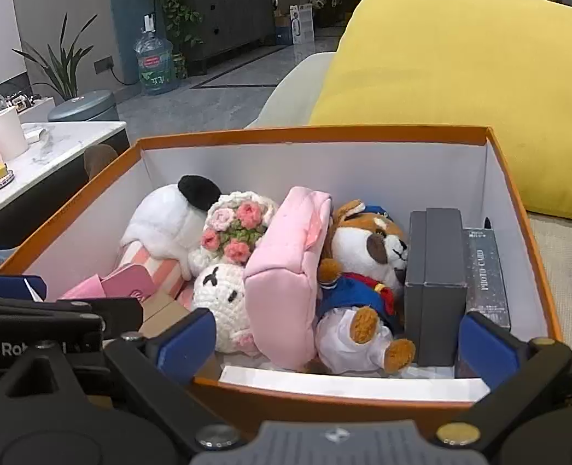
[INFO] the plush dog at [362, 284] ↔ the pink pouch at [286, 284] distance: 5.6cm.
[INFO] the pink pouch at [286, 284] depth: 21.5cm.
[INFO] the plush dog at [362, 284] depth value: 24.6cm.
